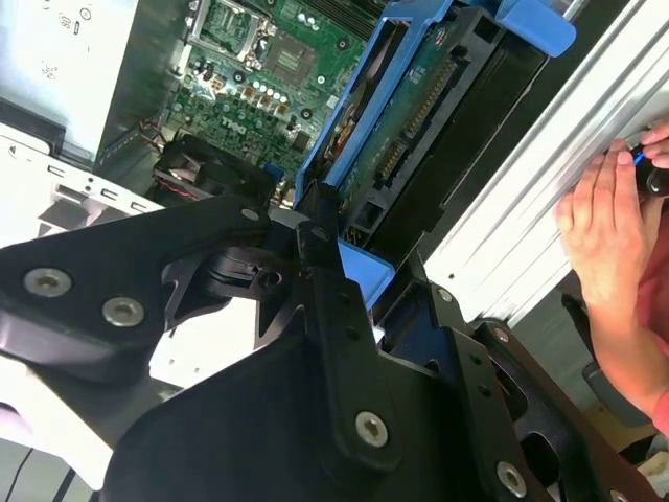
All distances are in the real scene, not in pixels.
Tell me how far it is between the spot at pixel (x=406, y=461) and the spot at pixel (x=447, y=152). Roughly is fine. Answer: 8 centimeters
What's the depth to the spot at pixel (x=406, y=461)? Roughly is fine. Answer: 7 centimeters
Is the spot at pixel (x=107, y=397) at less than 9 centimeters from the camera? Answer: Yes
